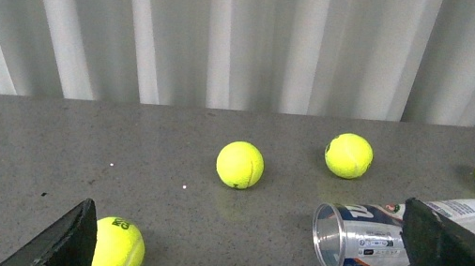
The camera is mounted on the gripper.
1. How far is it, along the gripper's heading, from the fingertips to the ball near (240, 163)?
roughly 34.4 centimeters
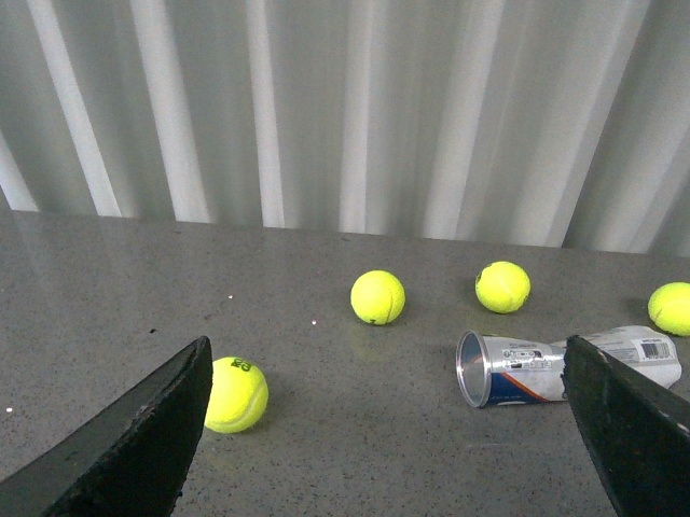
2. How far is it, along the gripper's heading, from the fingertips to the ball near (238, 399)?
roughly 18.4 centimeters
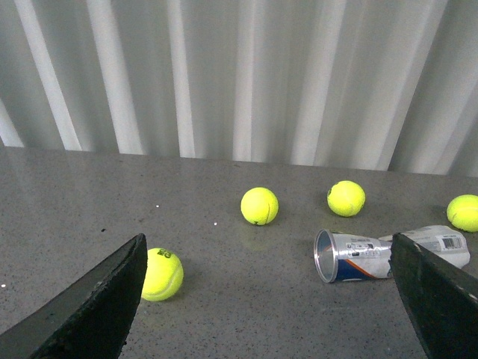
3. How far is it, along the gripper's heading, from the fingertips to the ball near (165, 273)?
roughly 18.7 centimeters
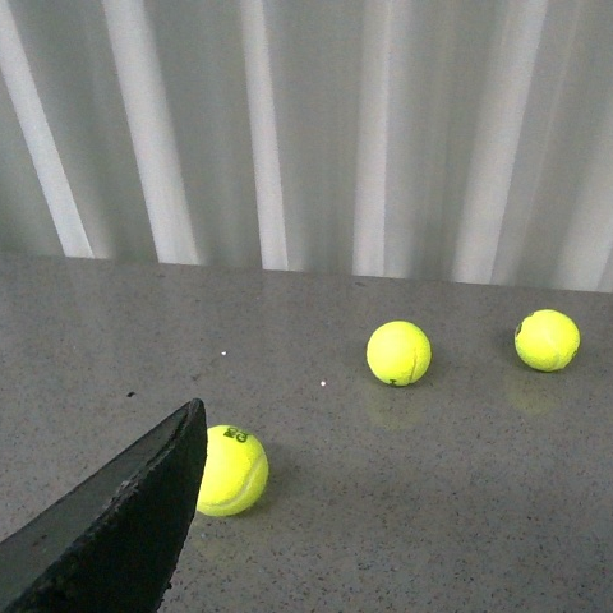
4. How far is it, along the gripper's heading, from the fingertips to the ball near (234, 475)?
roughly 18.0 centimeters
